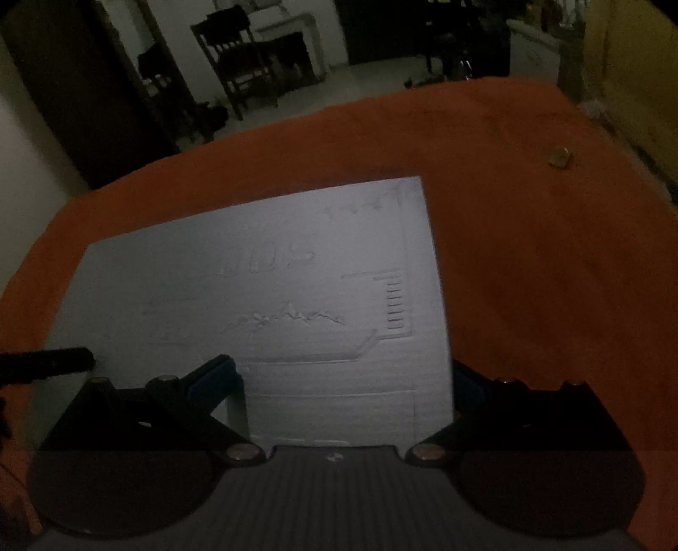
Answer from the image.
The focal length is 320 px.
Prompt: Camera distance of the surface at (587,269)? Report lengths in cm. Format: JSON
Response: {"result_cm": 29.3}

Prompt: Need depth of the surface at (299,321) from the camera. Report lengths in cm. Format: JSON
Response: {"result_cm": 13.4}

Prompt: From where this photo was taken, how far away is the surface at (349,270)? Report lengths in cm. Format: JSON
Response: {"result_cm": 14.2}

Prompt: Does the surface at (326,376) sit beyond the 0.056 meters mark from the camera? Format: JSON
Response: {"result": true}

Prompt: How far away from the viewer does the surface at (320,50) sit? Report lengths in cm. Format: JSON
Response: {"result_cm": 229.3}

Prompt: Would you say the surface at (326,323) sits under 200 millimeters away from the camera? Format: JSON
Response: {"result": true}

